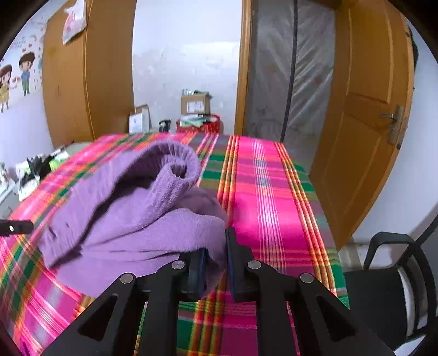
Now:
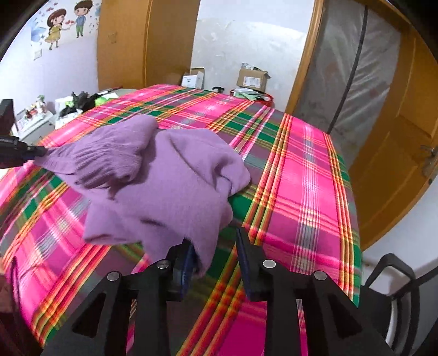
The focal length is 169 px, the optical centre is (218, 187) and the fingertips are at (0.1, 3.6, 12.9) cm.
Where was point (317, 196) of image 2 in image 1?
[278, 224]
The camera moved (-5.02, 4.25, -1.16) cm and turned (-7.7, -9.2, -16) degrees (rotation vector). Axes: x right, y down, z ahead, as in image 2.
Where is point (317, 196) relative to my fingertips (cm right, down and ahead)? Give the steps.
In image 1: (278, 224)
Lens distortion: too large to triangulate
Depth by eye ≈ 24.6 cm
Right of the camera ≈ 16.5 cm
Down from the camera ≈ 1.4 cm
Offset = (right, down, depth) - fingertips = (16.5, 1.4, 24.6) - (0.1, 3.6, 12.9) = (16.4, -2.2, 11.7) cm
Between the fingers? no
